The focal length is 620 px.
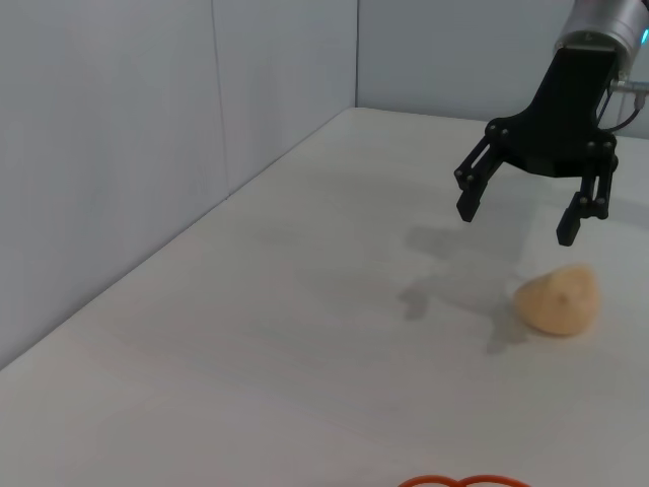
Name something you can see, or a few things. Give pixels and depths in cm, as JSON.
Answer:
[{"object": "pastry", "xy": [559, 302], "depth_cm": 46.5}]

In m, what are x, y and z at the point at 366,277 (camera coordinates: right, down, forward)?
(0.044, 0.028, 0.558)

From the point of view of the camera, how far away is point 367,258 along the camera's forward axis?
0.587 meters

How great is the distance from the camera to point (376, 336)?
0.483m

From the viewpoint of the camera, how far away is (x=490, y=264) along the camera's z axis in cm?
57.8

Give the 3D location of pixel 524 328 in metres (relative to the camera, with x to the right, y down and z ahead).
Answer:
(0.164, 0.065, 0.492)

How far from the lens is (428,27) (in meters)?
0.888

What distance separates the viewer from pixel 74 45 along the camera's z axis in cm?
44.6

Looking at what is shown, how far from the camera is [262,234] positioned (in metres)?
0.625

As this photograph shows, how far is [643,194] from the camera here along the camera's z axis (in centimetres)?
71.7

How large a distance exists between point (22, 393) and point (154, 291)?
0.455 ft

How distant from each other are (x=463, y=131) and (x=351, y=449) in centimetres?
62.3

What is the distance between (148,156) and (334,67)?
1.356ft

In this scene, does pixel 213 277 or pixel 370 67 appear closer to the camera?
pixel 213 277

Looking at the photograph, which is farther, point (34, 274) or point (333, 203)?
point (333, 203)

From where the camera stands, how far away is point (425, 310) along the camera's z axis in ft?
1.682

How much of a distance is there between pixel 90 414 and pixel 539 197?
0.525 m

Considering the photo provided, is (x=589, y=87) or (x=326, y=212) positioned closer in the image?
(x=589, y=87)
